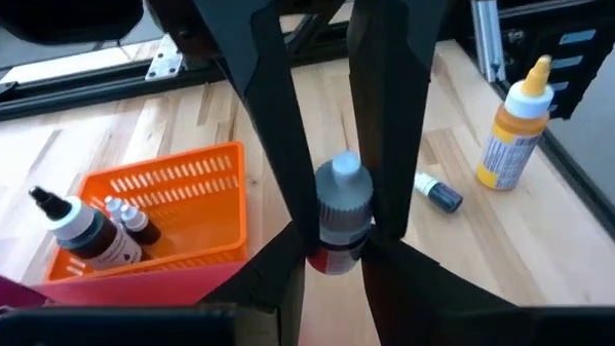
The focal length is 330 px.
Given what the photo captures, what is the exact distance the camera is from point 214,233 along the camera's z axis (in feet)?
1.013

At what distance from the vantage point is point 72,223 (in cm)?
21.9

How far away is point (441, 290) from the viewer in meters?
0.064

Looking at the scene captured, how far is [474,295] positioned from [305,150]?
0.043 metres

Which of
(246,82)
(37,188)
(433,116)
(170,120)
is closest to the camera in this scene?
(246,82)

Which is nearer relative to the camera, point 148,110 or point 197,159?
point 197,159

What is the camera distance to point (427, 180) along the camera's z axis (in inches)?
11.76

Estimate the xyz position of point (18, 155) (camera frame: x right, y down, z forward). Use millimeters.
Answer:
(-387, -23, 436)

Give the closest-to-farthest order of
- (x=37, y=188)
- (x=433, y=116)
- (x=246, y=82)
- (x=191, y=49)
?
(x=246, y=82) → (x=191, y=49) → (x=37, y=188) → (x=433, y=116)

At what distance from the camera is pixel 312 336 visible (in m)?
0.240

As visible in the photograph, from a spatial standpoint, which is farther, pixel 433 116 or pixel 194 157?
pixel 433 116

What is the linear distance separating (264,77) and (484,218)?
0.272 meters

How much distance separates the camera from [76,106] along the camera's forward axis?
0.492 m

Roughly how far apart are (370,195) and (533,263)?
0.244 meters

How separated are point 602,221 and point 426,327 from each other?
294mm

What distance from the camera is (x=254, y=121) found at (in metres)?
0.070

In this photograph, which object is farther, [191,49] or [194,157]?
[194,157]

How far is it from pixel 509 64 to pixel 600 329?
0.559 meters

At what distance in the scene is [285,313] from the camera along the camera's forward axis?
0.065m

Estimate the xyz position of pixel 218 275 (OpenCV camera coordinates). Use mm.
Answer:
(-59, 68, 218)

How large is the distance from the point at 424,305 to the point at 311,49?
45.1 cm

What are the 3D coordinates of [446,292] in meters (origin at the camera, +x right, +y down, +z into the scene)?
(0.026, 0.023, 0.063)

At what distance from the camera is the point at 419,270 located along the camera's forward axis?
7.2 centimetres
